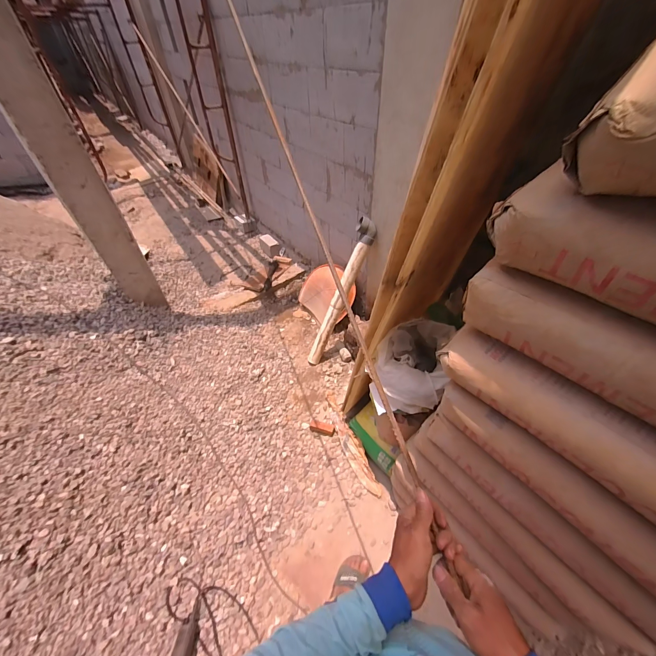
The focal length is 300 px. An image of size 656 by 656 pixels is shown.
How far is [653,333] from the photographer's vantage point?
0.368 metres

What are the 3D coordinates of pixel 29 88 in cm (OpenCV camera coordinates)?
(-108.7, -86.9, 107.9)

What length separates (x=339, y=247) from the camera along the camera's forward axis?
1.990m

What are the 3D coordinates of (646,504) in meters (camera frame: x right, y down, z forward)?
(0.465, 0.258, 0.440)

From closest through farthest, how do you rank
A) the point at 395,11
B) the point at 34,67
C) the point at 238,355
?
the point at 395,11
the point at 34,67
the point at 238,355

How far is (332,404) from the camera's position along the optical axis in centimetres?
168.1

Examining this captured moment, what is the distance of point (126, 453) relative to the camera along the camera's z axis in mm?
1227

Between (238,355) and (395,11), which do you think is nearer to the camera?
(395,11)

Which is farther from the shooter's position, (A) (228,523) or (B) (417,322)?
(A) (228,523)

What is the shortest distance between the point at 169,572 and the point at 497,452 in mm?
1200

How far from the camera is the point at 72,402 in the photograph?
1.247 meters

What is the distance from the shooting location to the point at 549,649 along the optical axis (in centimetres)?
98.6

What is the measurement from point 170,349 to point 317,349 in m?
0.837

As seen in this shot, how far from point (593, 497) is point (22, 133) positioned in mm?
2042

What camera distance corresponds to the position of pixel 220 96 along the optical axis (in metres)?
2.245

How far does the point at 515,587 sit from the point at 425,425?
51.3 cm

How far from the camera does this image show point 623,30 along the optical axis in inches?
26.37

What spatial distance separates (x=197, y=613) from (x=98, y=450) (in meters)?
0.694

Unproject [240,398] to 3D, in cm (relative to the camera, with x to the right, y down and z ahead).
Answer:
(-47.4, 38.0, 160.8)

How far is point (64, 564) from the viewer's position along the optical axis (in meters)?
0.964

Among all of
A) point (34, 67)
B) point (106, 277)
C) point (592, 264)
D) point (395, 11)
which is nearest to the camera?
point (592, 264)

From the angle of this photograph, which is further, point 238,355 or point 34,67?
point 238,355

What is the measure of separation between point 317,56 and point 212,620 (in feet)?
7.656
